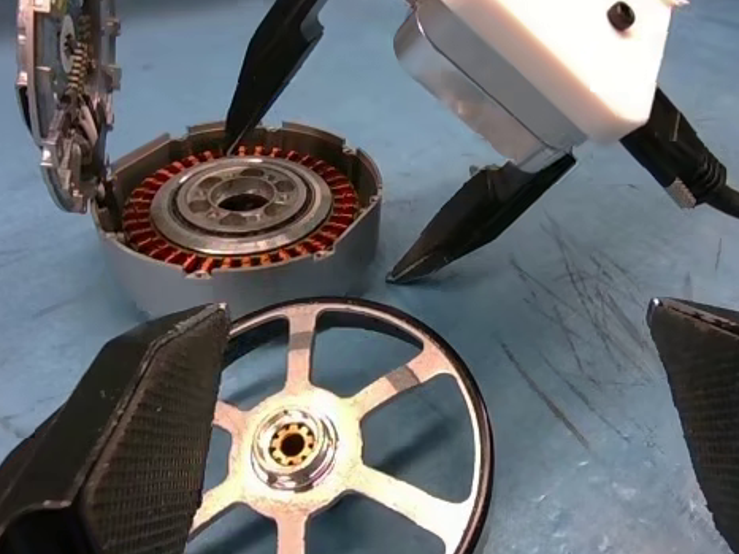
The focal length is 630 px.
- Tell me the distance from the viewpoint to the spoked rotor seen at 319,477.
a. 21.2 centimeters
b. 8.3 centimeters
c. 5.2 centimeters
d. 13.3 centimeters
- d
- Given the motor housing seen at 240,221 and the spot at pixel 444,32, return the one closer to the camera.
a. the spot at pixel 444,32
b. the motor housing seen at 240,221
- a
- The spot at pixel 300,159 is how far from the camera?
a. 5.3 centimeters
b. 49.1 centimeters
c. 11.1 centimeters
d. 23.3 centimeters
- d
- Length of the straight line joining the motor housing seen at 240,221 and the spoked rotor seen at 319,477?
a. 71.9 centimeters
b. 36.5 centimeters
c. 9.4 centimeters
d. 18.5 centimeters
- c
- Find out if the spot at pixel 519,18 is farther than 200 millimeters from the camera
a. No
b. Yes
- a
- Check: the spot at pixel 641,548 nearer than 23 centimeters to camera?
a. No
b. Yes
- b
